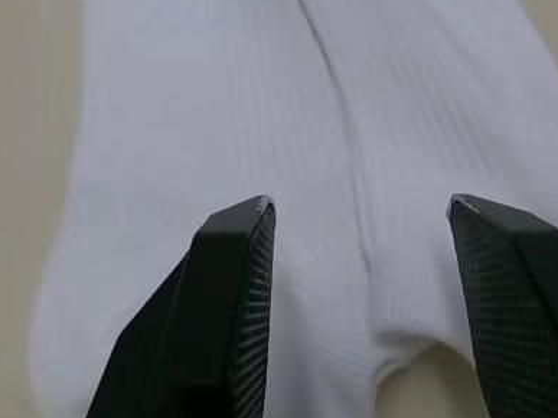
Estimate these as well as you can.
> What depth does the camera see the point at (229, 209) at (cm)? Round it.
9 cm
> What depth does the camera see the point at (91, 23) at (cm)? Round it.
16 cm
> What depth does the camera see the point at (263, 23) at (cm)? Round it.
16 cm
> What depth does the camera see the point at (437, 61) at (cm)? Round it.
14 cm
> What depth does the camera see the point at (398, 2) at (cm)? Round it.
15 cm
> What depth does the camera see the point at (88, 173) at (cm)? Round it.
14 cm
